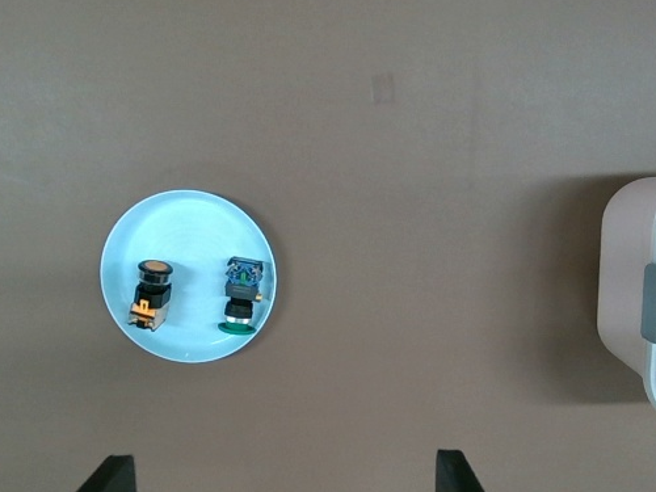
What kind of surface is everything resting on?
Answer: A plain greyish-brown flat surface
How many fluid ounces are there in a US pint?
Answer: There are 16 US fluid ounces in a US pint.
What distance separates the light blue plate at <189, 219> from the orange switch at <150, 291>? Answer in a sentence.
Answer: Taking depth into account, the light blue plate at <189, 219> and the orange switch at <150, 291> are 3 in apart.
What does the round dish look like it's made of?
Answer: It seems to be made of smooth plastic.
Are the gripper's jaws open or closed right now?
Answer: The gripper is open, with a wide gap between its two dark fingers.
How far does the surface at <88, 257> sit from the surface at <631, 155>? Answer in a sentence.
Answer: The vector from the surface at <631, 155> to the surface at <88, 257> has a length of 23 in.
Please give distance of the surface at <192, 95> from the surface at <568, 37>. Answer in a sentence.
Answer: A straight line from the surface at <192, 95> to the surface at <568, 37> would be 15 in long.
